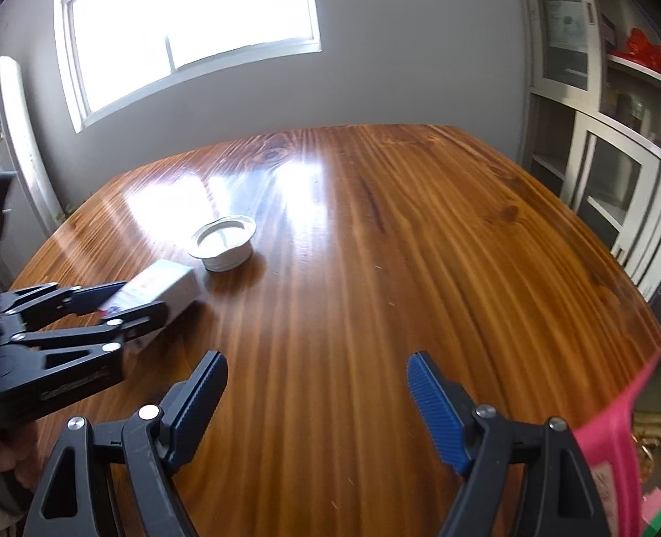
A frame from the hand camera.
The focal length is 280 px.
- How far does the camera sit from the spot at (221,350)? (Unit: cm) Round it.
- Estimated at 17 cm.
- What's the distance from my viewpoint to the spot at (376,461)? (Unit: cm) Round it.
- It's 11 cm away.
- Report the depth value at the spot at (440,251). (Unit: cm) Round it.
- 23 cm from the camera.
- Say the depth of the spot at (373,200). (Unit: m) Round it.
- Looks like 0.31 m.
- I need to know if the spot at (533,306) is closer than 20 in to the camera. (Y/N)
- Y
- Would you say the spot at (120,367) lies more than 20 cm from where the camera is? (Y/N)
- N
